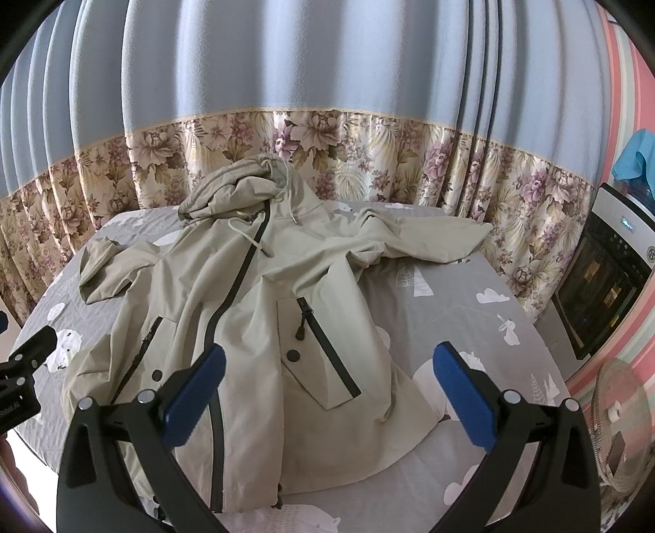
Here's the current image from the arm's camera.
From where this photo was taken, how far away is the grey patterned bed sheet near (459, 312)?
about 352 mm

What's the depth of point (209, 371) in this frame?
about 89 mm

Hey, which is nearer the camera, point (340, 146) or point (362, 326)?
point (362, 326)

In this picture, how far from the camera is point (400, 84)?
about 488 mm

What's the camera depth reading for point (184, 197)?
about 720 mm

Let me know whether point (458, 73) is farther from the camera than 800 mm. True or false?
false

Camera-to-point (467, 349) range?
about 294 mm

